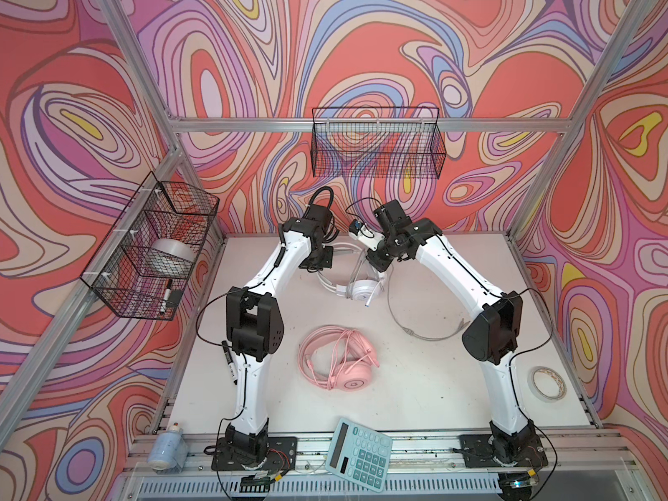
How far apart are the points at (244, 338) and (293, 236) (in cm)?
23.2
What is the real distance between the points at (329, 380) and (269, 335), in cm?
31.6
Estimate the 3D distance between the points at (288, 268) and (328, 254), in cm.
26.4
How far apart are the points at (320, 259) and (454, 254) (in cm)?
36.9
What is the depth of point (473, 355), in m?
0.609
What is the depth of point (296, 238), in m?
0.664
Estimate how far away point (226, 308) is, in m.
0.561
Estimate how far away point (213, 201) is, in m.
0.875
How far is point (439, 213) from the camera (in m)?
1.231
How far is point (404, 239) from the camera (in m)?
0.648
